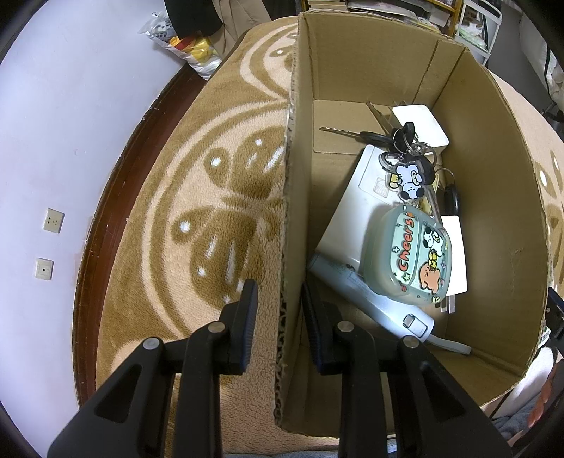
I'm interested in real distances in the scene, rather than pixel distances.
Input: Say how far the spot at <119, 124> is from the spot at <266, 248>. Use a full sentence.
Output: The spot at <119, 124> and the spot at <266, 248> are 96.2 centimetres apart.
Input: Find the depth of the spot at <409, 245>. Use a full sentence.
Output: The depth of the spot at <409, 245> is 9.9 centimetres.
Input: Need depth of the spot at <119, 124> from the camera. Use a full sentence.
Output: The spot at <119, 124> has a depth from the camera of 67.0 centimetres.
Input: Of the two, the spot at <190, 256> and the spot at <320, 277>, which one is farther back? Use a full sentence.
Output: In terms of distance to the camera, between the spot at <190, 256> and the spot at <320, 277> the larger belongs to the spot at <190, 256>.
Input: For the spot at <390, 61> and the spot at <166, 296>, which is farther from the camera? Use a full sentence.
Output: Between the spot at <166, 296> and the spot at <390, 61>, the one that lies farther from the camera is the spot at <166, 296>.
